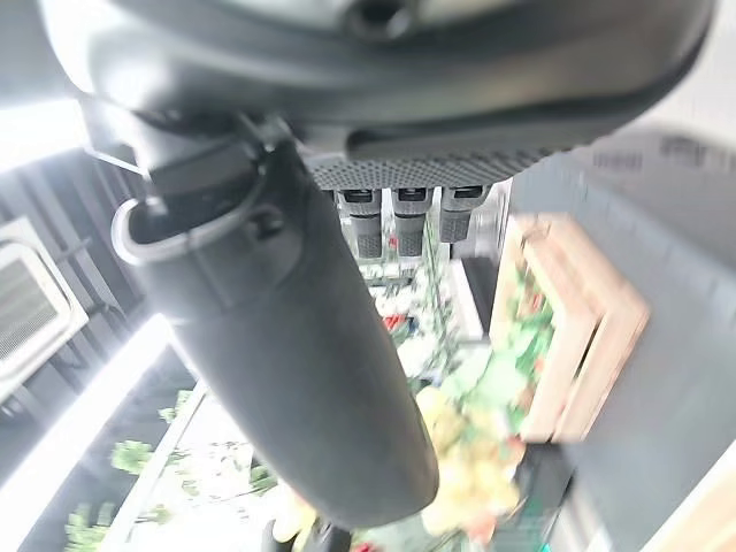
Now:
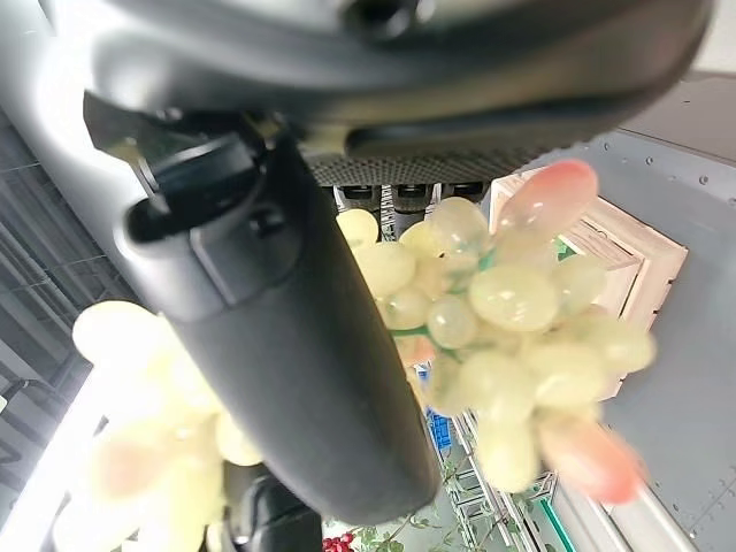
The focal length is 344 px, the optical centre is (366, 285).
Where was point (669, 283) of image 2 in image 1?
[629, 343]
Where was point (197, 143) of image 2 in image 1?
moved
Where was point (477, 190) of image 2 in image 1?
on the gripper
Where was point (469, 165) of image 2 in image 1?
on the gripper
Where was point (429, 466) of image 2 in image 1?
on the gripper
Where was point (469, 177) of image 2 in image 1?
on the gripper
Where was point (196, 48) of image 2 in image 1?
on the gripper
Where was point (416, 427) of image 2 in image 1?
on the gripper
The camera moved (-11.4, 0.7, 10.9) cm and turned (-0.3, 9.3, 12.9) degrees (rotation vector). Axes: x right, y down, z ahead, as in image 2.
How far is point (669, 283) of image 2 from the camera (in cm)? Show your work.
Match in image 1: (629, 343)
Lens distortion: small
Without the rotation = (629, 343) rotated by (0.3, -9.3, -12.9) degrees = (555, 287)
Shift in x = 555 − 669 = -114 px
Pixels from centre = 555 − 366 = 189 px
Depth = (focal length × move right − pixels from centre × move ahead) / shift = (344 × (-11.4) − 189 × 10.9) / (-114) = (-3921.6 − 2060.1) / (-114) = -5981.7 / (-114) = 52.5 cm
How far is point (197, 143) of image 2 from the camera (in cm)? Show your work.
Match in image 1: it moved, so can't triangulate
Depth by eye ≈ 5.0 cm
